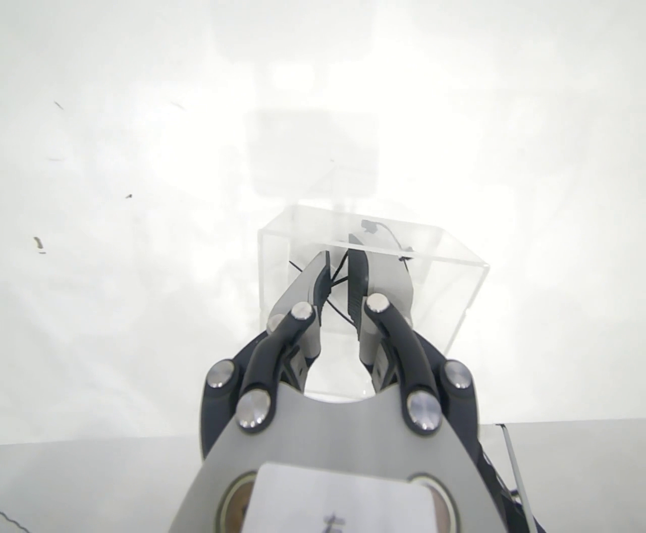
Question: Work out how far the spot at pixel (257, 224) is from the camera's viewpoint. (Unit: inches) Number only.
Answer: 5.3

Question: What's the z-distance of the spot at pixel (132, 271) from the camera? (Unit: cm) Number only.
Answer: 15.0

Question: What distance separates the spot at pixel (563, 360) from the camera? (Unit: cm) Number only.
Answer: 17.0

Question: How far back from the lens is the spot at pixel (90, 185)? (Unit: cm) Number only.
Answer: 12.7

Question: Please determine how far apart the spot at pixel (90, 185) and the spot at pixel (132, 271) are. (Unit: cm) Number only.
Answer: 5.6

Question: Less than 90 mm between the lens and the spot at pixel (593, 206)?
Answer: No

